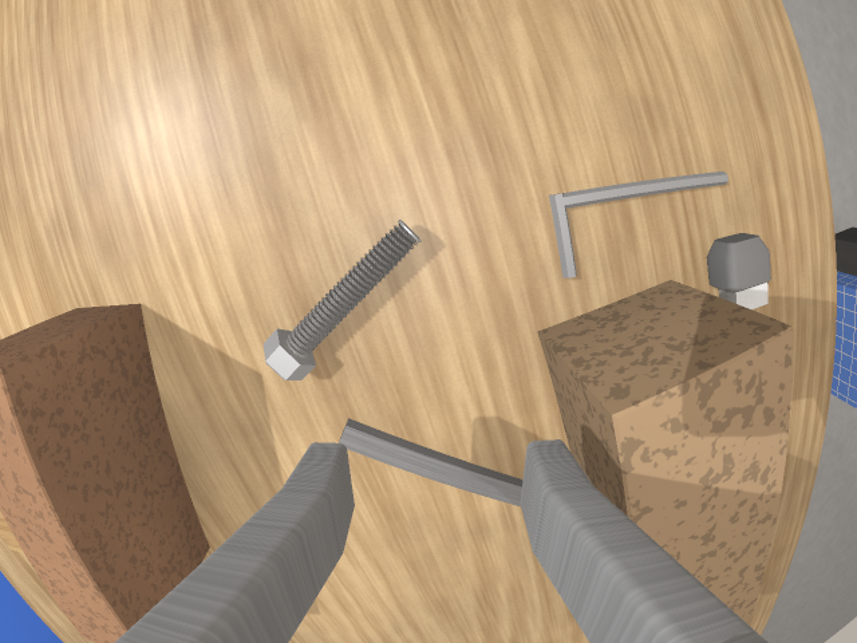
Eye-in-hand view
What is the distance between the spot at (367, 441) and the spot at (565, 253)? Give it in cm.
About 9.5 cm
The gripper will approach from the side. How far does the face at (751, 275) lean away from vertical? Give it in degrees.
About 90°
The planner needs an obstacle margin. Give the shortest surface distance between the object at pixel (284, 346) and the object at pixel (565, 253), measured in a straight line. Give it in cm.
About 4.4 cm
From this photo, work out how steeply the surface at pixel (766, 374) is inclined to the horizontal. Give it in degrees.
About 0°
